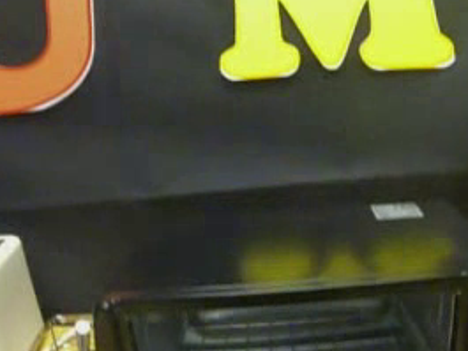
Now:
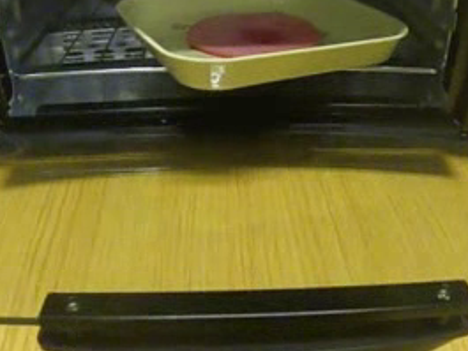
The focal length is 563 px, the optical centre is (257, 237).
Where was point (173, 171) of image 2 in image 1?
out of view
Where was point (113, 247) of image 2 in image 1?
out of view
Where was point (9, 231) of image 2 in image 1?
out of view
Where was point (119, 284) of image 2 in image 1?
out of view
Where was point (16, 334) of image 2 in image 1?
out of view
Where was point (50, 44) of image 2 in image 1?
out of view
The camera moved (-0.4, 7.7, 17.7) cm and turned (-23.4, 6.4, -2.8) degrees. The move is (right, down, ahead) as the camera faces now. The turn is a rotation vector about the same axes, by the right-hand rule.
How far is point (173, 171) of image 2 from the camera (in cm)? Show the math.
Same point in image 1: out of view, so can't triangulate
Depth by eye ~ 28.2 cm
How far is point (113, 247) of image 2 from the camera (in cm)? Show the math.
Same point in image 1: out of view, so can't triangulate
Depth by eye ~ 23.8 cm
